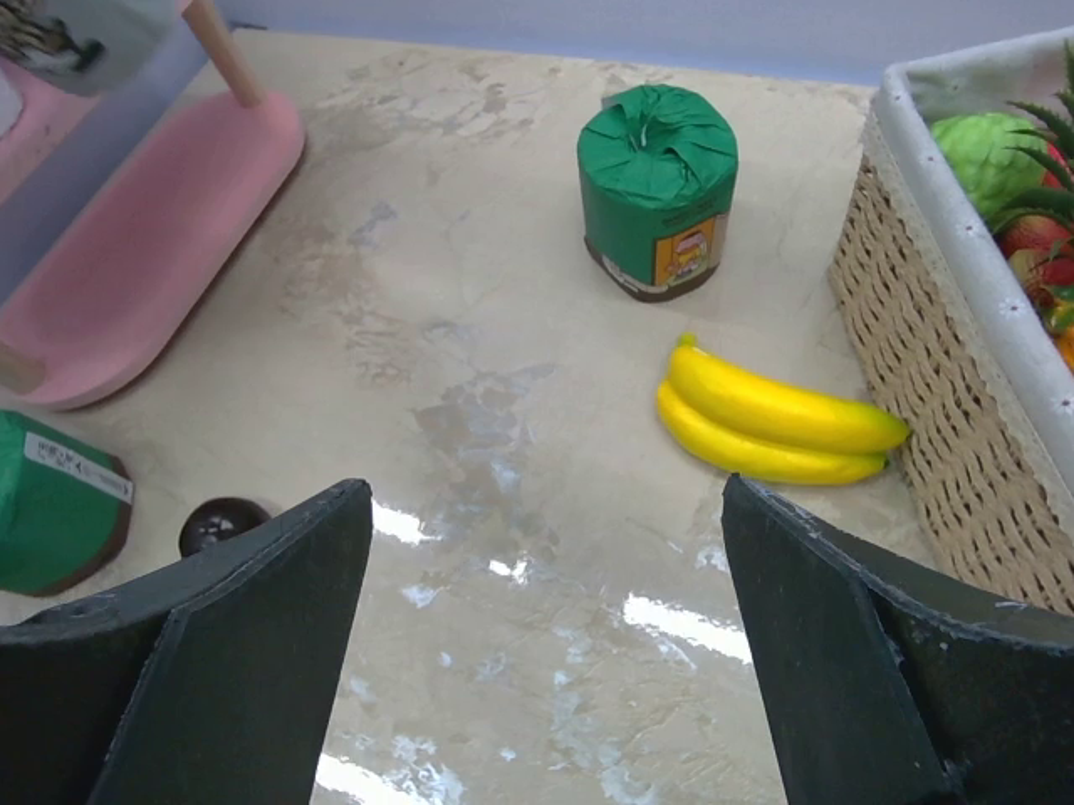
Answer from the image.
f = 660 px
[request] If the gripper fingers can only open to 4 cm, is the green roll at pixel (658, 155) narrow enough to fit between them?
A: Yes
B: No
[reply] B
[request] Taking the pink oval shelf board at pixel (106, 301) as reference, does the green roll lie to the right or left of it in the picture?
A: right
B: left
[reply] A
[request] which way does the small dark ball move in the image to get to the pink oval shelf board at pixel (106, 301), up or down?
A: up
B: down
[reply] A
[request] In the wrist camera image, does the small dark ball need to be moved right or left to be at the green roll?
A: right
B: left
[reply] A
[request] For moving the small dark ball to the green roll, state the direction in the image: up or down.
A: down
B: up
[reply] B
